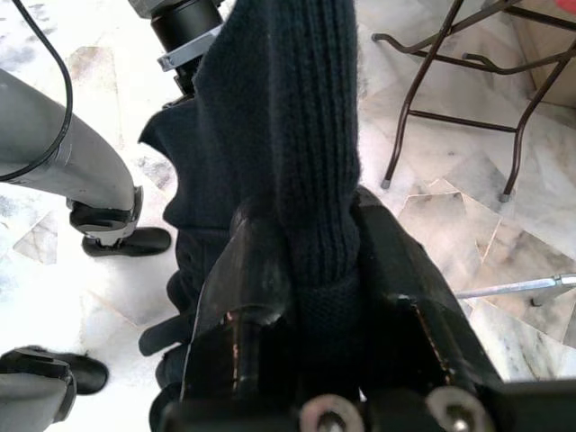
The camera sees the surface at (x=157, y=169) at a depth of 949 mm.
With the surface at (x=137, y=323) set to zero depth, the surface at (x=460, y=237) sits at 308 mm.
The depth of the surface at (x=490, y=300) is 1078 mm.
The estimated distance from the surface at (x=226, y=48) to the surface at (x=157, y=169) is 924 mm.
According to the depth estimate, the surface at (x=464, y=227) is 1135 mm from the camera.
